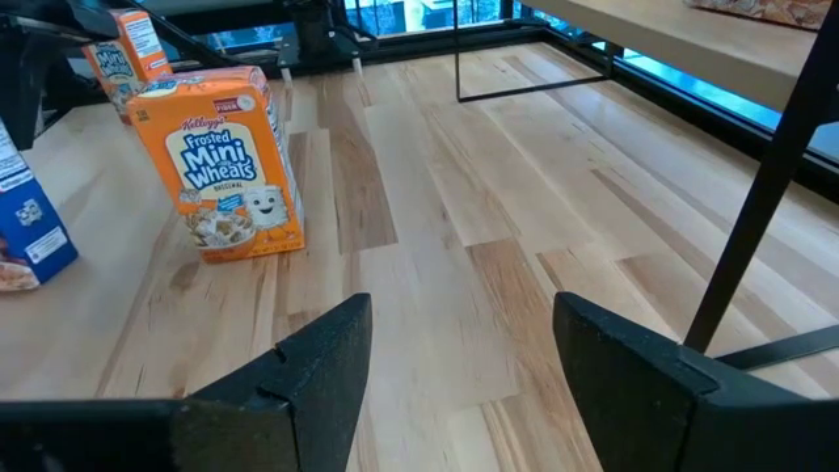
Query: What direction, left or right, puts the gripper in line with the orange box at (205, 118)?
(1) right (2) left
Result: 2
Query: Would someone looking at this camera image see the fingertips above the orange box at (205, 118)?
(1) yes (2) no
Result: 2
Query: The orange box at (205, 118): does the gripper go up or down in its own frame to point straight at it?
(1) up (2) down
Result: 1
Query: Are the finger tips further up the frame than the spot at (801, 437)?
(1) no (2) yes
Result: 2
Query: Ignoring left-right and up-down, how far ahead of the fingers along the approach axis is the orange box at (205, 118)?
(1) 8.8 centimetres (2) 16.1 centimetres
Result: 2
